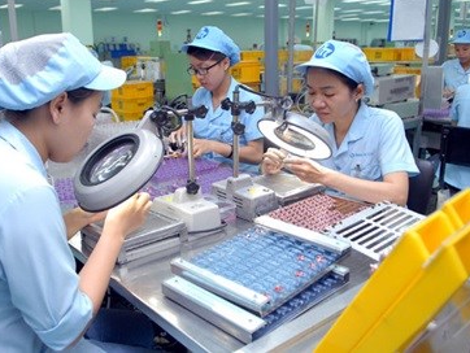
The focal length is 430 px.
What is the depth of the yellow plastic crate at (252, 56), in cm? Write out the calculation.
Opposite edges: (240, 56), (264, 54)
Actual size ≈ 33.8 cm
Size in the image = √((264 - 240)² + (56 - 54)²) = 24 px
Depth = focal length · actual size / size in the image = 430 · 33.8 / 24 = 605.6 cm
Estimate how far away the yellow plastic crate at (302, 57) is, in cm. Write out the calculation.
Opposite edges: (293, 53), (313, 53)
Actual size ≈ 27.6 cm
Size in the image = 313 - 293 = 20 px
Depth = focal length · actual size / size in the image = 430 · 27.6 / 20 = 593.4 cm
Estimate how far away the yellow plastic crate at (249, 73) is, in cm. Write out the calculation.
Opposite edges: (230, 69), (263, 69)
Actual size ≈ 36.6 cm
Size in the image = 263 - 230 = 33 px
Depth = focal length · actual size / size in the image = 430 · 36.6 / 33 = 476.9 cm
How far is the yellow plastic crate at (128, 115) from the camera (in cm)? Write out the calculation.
Opposite edges: (115, 112), (144, 112)
Actual size ≈ 34.1 cm
Size in the image = 144 - 115 = 29 px
Depth = focal length · actual size / size in the image = 430 · 34.1 / 29 = 505.6 cm
